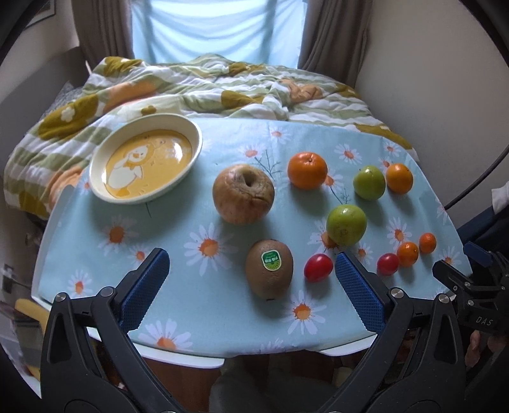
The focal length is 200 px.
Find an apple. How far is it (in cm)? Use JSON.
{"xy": [243, 193], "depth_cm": 19.8}
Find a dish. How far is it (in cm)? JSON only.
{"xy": [95, 165], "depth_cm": 24.3}
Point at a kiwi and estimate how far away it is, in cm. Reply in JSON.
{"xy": [269, 268], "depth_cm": 17.9}
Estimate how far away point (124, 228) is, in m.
0.221
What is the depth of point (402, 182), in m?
0.271
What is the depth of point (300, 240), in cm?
23.7
